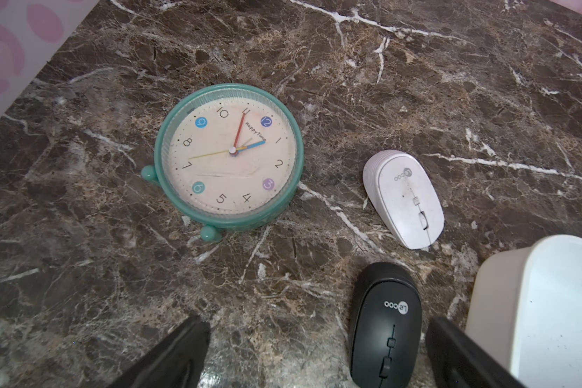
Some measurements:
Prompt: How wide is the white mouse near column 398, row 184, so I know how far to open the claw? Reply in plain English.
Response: The width across the white mouse near column 398, row 184 works out to 59 mm.

